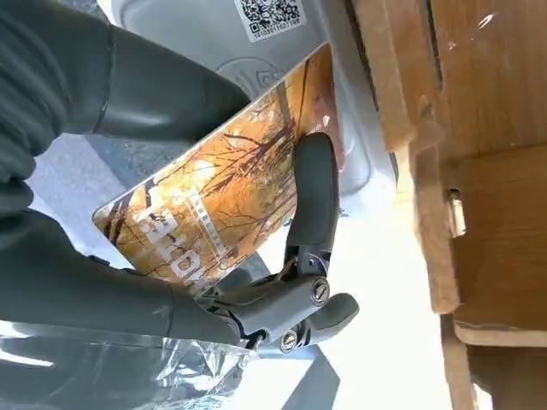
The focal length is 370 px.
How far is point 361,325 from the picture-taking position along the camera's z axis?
0.793 ft

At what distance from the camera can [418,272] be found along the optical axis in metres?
0.196

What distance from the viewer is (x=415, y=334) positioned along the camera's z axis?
0.227 m

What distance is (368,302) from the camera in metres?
0.223
